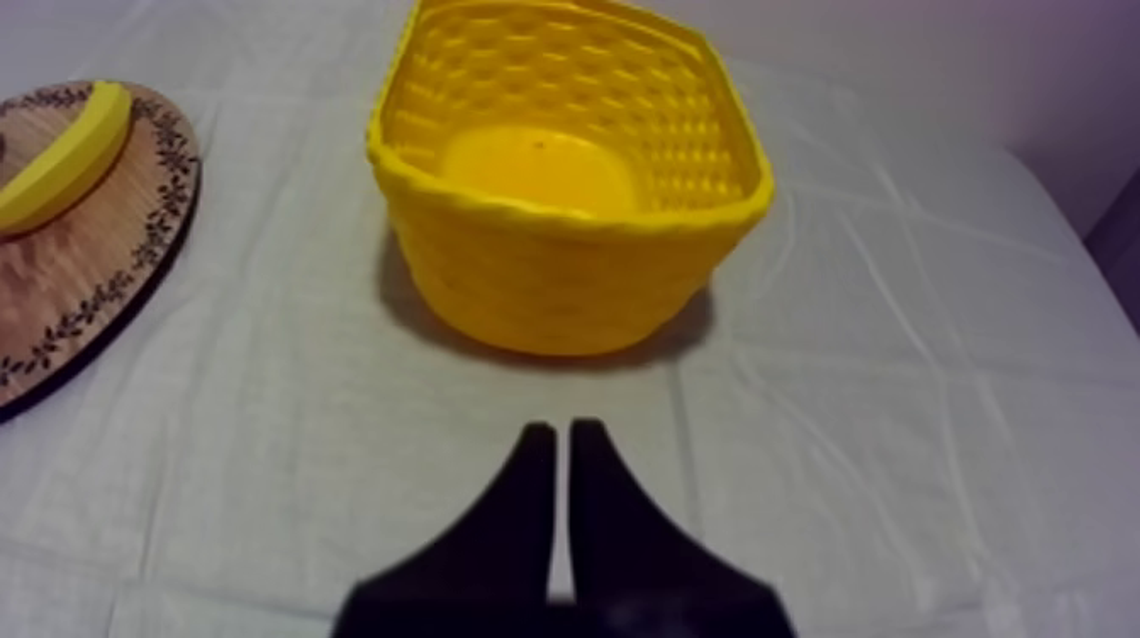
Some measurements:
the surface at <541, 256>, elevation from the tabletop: 3.3 in
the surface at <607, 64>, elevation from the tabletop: 2.5 in
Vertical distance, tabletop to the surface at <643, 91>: 2.1 in
